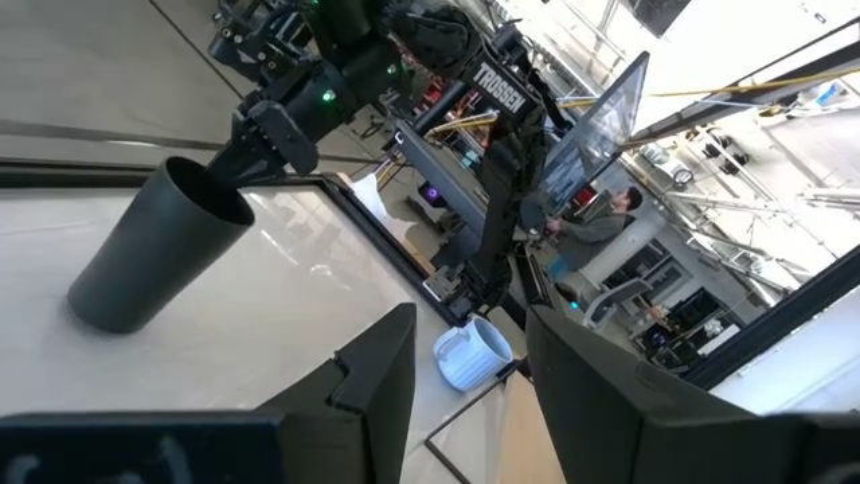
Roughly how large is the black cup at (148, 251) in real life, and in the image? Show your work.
Real size ≈ 14.7 cm
Endpoints: (81, 319), (216, 184)
Apparent size = √((216 - 81)² + (319 - 184)²) = 191 px
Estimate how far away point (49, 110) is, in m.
1.748
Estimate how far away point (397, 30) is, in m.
0.342
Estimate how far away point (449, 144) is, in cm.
136.1
